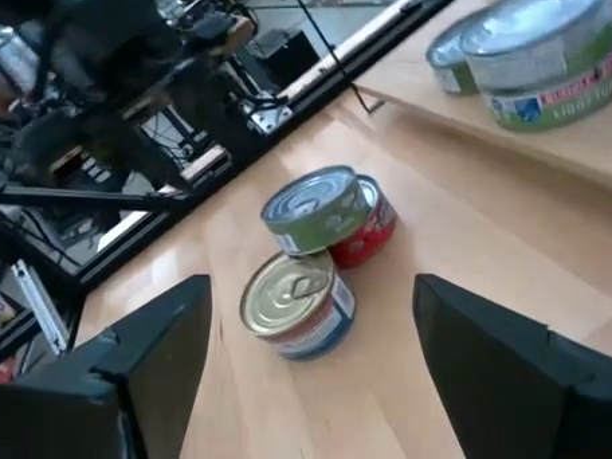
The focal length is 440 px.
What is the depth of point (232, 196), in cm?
63.3
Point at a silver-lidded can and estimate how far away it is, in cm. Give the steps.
Location: (298, 303)
Edge pixels: (270, 343), (332, 262)
Span in pixels = √((332 − 270)² + (343 − 262)²) = 102 px
Actual span ≈ 7.4 cm
Depth = focal length × actual span / span in pixels = 440 × 7.4 / 102 = 31.9 cm
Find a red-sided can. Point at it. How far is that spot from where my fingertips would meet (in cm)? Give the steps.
Where the fingertips would meet: pixel (317, 290), depth ≈ 10.9 cm
Red-sided can: pixel (357, 248), depth ≈ 36.1 cm
Ahead = object depth − fingertip depth = 36.1 − 10.9 = 25.2 cm
Right of the fingertips ≈ 5.7 cm
Down from the fingertips ≈ 0.9 cm
Distance = √(ahead² + right² + down²) = √(25.2² + 5.7² + 0.9²) = 25.9 cm
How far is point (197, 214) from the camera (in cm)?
66.5
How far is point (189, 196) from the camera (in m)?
0.68
